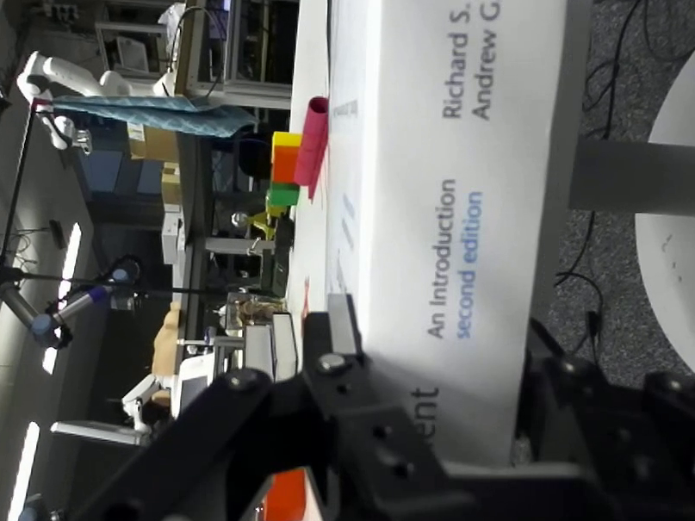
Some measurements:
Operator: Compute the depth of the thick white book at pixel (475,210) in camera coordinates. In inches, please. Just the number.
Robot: 4.8
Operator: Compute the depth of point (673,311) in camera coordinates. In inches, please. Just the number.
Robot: 41.9
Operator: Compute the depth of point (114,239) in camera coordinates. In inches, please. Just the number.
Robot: 215.7
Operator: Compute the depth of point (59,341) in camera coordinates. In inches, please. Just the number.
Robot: 135.3
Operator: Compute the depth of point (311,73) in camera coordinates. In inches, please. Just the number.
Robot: 35.6
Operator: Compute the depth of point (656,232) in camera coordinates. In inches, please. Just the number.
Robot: 43.5
